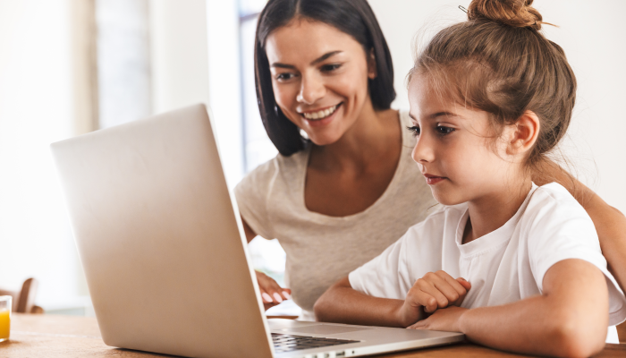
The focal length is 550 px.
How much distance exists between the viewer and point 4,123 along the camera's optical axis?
3.13 m

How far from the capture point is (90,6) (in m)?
3.49

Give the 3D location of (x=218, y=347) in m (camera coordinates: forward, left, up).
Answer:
(0.59, 0.10, -0.18)

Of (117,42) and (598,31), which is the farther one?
(117,42)

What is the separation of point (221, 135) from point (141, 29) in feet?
2.76

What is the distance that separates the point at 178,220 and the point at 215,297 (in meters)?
0.09

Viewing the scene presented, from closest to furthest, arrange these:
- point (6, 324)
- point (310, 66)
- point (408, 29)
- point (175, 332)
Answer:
point (175, 332), point (6, 324), point (310, 66), point (408, 29)

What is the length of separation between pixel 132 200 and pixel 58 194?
3.01 m

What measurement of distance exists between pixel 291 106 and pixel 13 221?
94.6 inches

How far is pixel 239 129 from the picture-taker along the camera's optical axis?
3.52m

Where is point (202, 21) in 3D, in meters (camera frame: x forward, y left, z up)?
(3.30, 0.66, 0.95)

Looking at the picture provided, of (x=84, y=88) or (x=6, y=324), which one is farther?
(x=84, y=88)

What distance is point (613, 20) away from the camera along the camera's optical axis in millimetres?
1799

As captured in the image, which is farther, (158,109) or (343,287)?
(158,109)

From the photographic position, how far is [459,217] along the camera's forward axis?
0.99 meters

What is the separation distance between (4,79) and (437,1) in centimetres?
243

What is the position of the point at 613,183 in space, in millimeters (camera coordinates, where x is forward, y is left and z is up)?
(1781, -974, -13)

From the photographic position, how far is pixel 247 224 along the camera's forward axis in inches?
60.2

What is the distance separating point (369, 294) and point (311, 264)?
394 mm

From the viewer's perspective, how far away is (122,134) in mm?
605

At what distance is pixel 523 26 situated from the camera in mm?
879

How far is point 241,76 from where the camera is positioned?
3.56 m

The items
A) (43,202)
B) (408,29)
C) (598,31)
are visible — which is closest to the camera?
(598,31)
